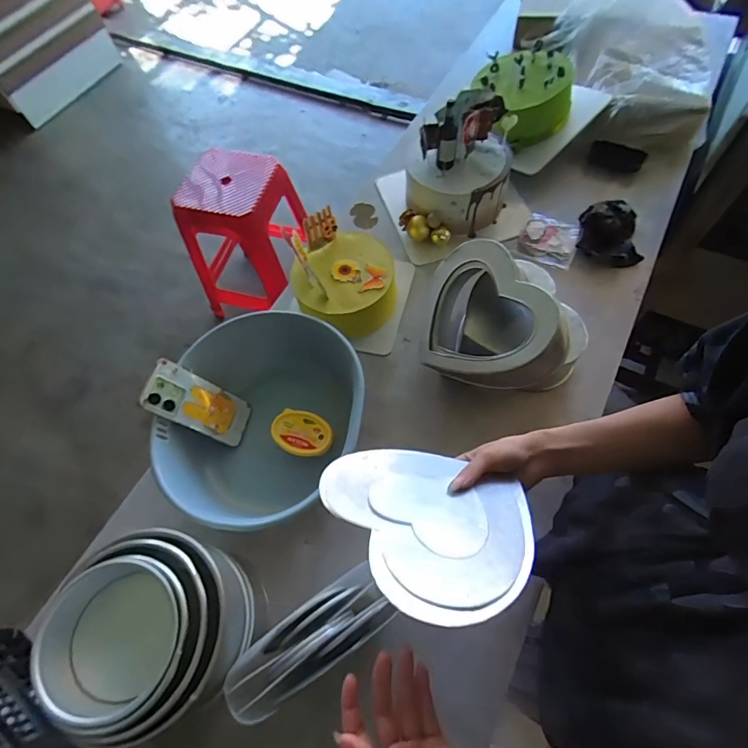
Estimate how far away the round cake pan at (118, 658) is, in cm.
44.3
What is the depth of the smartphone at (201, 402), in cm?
65.2
